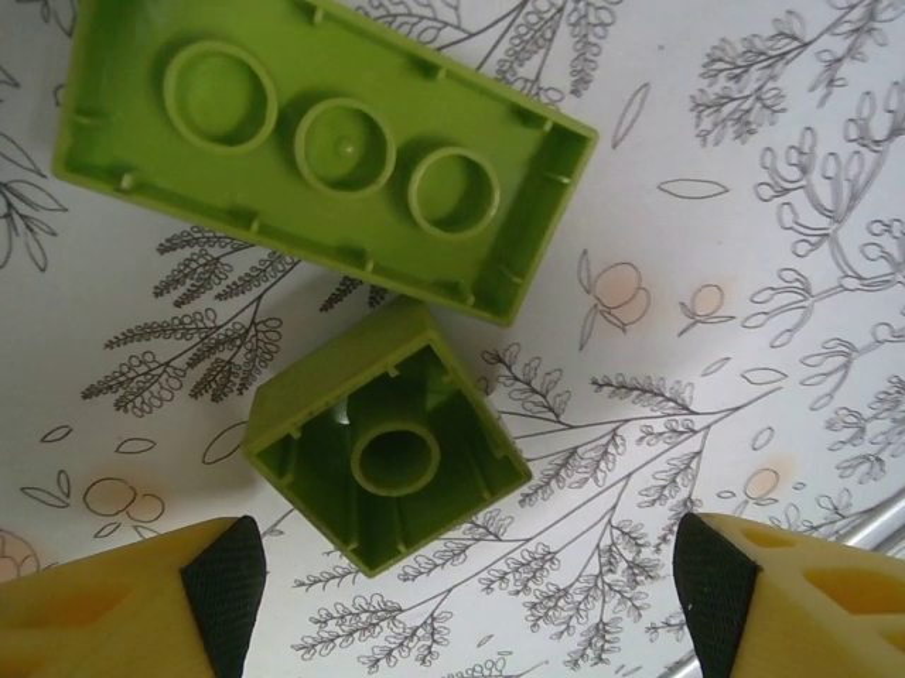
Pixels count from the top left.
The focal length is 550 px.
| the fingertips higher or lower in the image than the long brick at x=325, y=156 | Lower. |
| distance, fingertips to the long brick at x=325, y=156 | 65 millimeters. |
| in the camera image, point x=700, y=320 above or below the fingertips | Above. |
